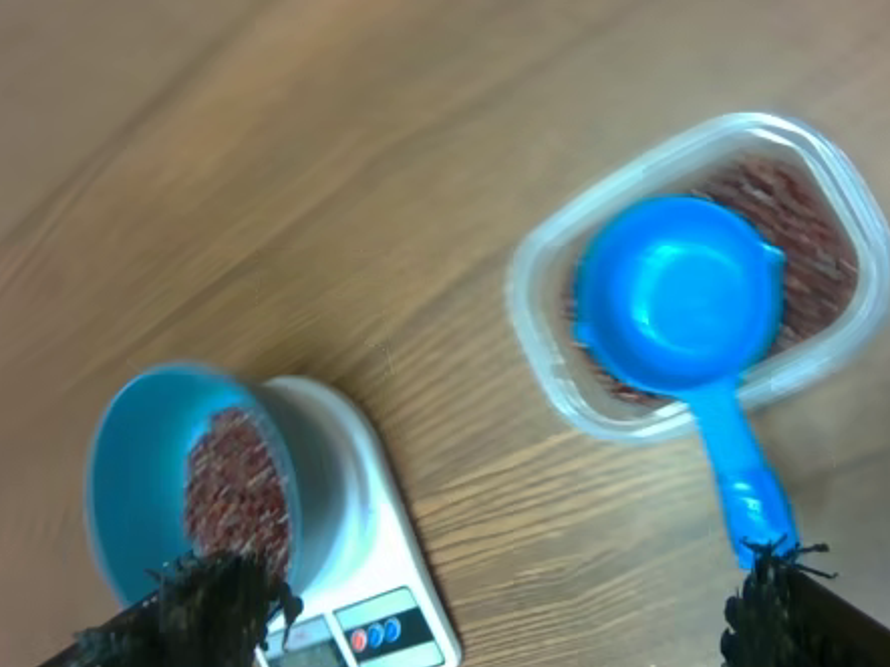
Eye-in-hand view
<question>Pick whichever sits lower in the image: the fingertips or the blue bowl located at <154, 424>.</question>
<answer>The fingertips are lower in the image.</answer>
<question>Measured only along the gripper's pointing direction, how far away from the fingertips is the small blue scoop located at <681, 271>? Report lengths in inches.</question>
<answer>The gripper's remaining advance to be level with the small blue scoop located at <681, 271> is 9.5 inches.</answer>
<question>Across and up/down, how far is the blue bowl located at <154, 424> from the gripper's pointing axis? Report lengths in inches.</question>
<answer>Aligning the claw with the blue bowl located at <154, 424> in the tool frame takes 9.1 inches to the left and 5.8 inches down.</answer>
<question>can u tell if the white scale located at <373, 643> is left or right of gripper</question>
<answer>To center on the white scale located at <373, 643>, the arm must translate left.</answer>
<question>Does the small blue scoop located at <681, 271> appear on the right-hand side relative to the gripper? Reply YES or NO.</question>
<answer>YES</answer>
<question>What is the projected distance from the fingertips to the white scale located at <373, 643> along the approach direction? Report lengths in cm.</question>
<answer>The fingertips would draw even with the white scale located at <373, 643> after a forward move of 23.3 centimeters.</answer>
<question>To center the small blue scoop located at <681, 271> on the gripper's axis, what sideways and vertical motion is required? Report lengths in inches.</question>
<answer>The in-plane displacement from the gripper axis to the small blue scoop located at <681, 271> amounts to 3.4 inches to the right and 1.2 inches down.</answer>
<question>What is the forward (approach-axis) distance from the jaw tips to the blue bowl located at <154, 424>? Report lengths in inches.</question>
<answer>Projected onto the approach axis, the distance from the fingertips to the blue bowl located at <154, 424> comes to 11.3 inches.</answer>
